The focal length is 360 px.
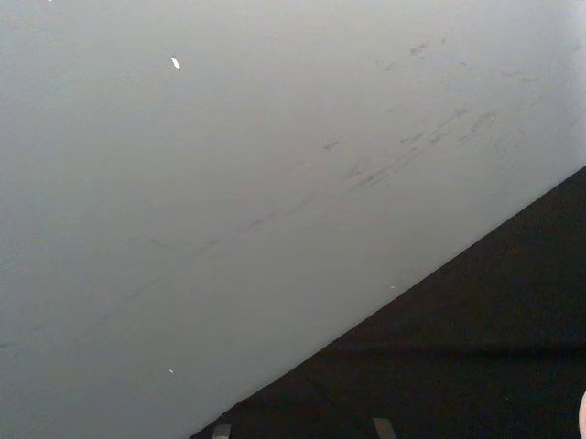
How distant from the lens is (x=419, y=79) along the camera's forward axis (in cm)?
42.5

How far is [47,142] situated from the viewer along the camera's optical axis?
0.308 metres

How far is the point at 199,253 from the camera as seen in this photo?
37.5 cm

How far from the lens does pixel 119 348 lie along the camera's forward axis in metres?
0.365

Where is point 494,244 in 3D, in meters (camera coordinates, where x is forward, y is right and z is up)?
(0.318, 0.178, -0.027)

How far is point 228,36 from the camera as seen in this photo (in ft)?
1.124

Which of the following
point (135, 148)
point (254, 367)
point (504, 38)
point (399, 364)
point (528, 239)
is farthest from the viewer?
point (504, 38)

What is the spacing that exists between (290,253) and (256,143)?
12.9 cm

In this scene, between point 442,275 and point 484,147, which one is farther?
point 484,147

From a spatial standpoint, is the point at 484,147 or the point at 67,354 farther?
the point at 484,147

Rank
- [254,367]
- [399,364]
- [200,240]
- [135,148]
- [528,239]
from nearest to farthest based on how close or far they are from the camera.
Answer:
[399,364] → [528,239] → [135,148] → [200,240] → [254,367]

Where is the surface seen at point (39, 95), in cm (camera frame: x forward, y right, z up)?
(30.0, -21.4, 10.0)

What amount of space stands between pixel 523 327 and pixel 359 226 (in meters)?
0.215

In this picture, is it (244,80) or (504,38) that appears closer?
(244,80)

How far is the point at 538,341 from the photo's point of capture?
0.232 meters

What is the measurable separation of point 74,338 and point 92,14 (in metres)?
0.297

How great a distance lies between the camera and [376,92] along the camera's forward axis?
409 millimetres

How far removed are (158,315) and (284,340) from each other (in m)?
0.144

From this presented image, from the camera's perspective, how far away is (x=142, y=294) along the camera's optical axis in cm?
36.2

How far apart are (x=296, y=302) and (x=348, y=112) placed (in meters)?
0.226

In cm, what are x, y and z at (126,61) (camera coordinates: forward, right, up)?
(31.7, -14.9, 13.5)

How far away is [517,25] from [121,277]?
0.560m

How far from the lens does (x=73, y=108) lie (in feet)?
1.017
